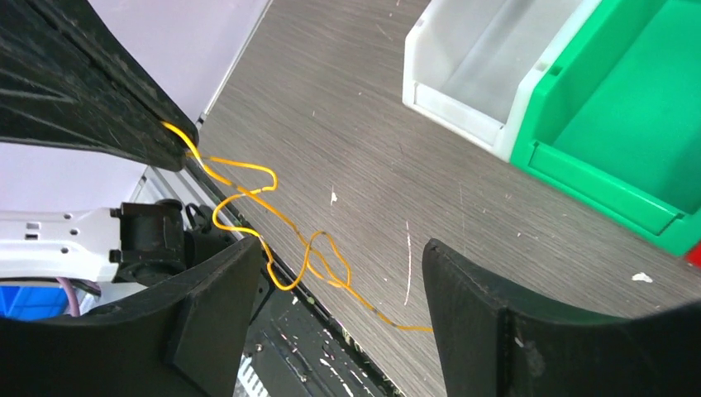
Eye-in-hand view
What is the projected distance from the fingertips to the white bin at pixel x=485, y=45 along the approach direction in millimeters?
approx. 259 mm

If you want to line up with the white bin at pixel x=485, y=45, is it a left or a right move?
right

